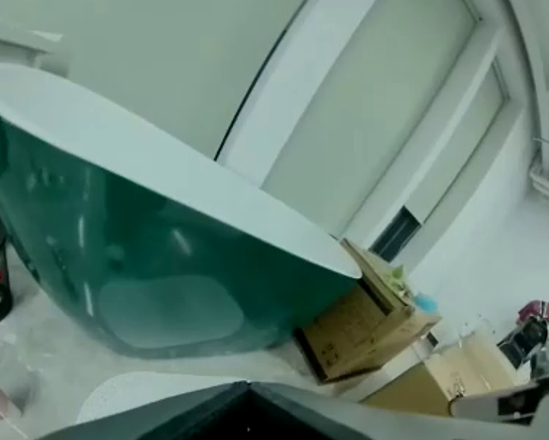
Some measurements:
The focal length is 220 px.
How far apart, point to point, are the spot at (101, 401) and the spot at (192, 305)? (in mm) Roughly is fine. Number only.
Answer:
397
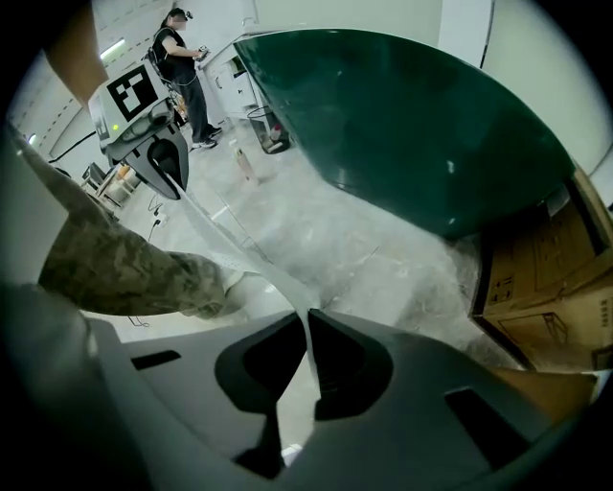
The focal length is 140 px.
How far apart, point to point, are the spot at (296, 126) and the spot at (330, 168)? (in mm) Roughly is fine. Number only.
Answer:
211
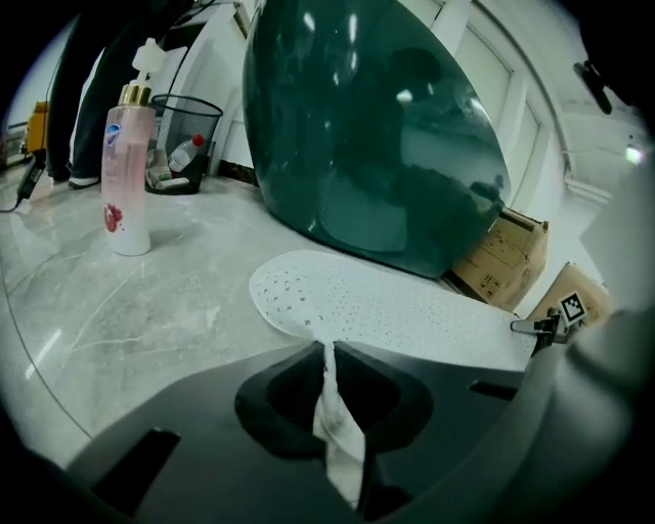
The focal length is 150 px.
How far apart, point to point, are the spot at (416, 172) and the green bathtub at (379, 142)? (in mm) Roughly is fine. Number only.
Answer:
114
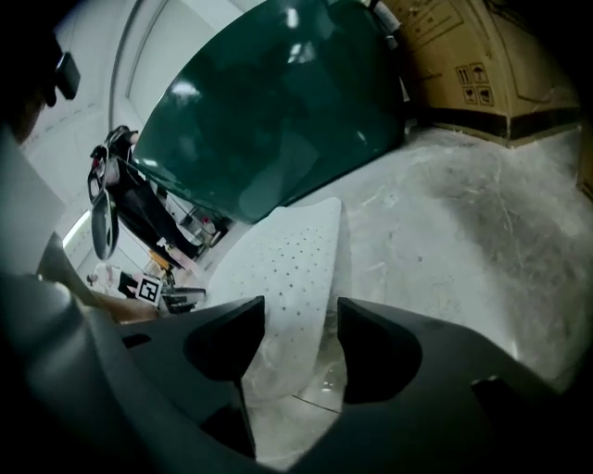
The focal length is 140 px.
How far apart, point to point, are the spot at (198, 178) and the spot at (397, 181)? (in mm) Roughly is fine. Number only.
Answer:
600
